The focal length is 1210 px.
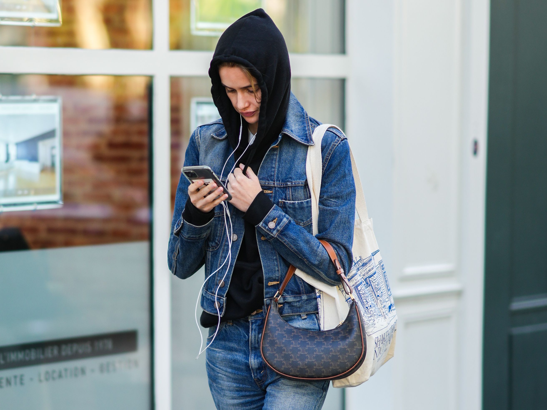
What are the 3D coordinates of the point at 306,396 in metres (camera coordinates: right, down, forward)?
(0.10, 0.60, 3.81)

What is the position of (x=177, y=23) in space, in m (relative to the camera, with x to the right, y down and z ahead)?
(-0.48, -0.92, 6.16)

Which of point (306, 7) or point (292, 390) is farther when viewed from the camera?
point (306, 7)

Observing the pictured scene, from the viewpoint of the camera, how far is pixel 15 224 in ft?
18.5

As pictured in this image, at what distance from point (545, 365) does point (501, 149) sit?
149 centimetres

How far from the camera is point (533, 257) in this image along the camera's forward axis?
749 cm

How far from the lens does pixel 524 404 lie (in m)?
7.49

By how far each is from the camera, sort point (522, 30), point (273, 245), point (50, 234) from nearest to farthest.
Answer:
point (273, 245)
point (50, 234)
point (522, 30)

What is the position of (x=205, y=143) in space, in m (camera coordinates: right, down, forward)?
(-0.23, -0.21, 4.08)

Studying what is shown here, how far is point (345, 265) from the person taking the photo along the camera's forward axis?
3.80 metres

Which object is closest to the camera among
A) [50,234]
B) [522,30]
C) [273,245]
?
[273,245]

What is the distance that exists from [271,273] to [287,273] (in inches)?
2.2

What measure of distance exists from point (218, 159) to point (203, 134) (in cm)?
18

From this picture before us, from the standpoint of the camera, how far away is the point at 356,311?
3.75 metres

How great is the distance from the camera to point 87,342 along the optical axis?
19.7ft

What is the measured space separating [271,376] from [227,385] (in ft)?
0.55

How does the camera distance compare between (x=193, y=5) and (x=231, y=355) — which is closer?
(x=231, y=355)

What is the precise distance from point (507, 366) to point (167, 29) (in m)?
2.98

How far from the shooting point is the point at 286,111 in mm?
3930

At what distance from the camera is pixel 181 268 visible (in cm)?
406

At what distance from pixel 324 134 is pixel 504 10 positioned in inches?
134

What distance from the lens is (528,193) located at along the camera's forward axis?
735 cm
